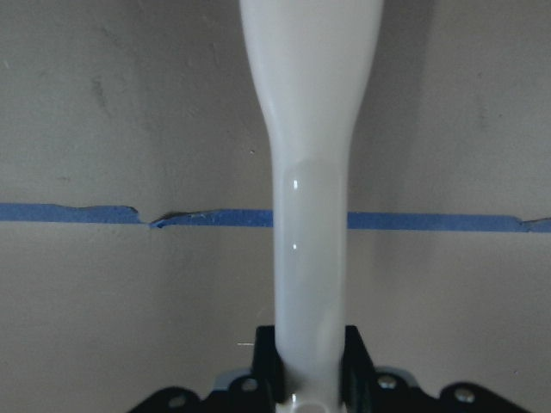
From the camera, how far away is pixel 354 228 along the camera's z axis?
203 millimetres

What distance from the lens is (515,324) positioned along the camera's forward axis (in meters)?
0.24

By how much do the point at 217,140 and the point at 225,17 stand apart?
0.165 feet

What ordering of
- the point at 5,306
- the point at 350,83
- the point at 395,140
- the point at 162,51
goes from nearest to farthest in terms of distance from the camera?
the point at 350,83 < the point at 162,51 < the point at 395,140 < the point at 5,306

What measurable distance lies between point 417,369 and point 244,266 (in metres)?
0.14

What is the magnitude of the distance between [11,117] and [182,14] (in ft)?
0.28

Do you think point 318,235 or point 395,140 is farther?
point 395,140

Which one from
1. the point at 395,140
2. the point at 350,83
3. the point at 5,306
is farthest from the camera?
the point at 5,306

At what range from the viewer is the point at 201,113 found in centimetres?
17.0

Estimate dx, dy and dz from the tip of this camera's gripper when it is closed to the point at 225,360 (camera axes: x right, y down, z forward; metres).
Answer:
(-0.045, 0.038, 0.089)

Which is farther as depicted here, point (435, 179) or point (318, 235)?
point (435, 179)

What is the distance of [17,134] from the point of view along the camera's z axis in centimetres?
17.2

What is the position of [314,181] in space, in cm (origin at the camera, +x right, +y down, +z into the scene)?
(1.0, -0.7, 12.1)

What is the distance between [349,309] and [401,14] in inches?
6.11

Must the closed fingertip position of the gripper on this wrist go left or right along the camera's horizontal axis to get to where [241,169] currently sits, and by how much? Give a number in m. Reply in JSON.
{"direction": "left", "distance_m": 0.029}

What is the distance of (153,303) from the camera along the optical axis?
8.78 inches

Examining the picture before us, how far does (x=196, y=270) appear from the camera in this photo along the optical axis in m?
0.21

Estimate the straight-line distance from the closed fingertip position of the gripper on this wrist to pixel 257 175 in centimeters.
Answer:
8.1

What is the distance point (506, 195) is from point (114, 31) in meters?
0.19

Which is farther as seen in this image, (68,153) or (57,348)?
(57,348)

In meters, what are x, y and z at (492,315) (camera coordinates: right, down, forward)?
(0.127, 0.067, 0.238)

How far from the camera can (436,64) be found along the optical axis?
0.537 feet

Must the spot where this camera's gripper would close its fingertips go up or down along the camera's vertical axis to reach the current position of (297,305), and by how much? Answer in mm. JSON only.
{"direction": "up", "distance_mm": 27}

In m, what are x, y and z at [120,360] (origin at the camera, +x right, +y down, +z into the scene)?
(-0.099, 0.097, 0.246)

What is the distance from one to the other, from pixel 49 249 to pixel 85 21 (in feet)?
0.38

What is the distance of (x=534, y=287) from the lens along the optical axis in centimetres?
22.8

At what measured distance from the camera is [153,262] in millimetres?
209
